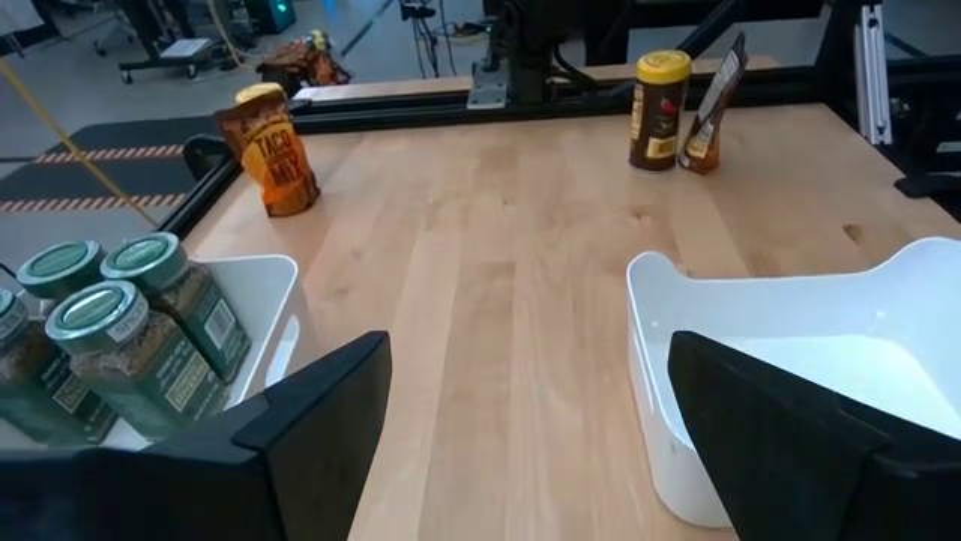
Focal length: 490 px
Input: Tap the brown packet located at (698, 158) on its right side, camera view. Does the brown packet located at (698, 158) end up closer or farther, relative to the green-lidded jar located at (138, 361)?
Output: closer
Input: If the two were slid sideways, each keeping its distance from the camera, until they overlapped in the picture, which of the green-lidded jar or the brown packet located at (698, 158) would be on top?
Output: the green-lidded jar
Input: To drag the brown packet located at (698, 158) away from the centre of the photo, which way should it be pulled, right or left?
Output: right
Input: If both were identical tools, which would look larger to this wrist camera, the green-lidded jar or the brown packet located at (698, 158)?
Output: the green-lidded jar
Input: If paint floods the photo upward from the bottom, does the brown packet located at (698, 158) stay clear of it longer than the green-lidded jar?
Output: yes
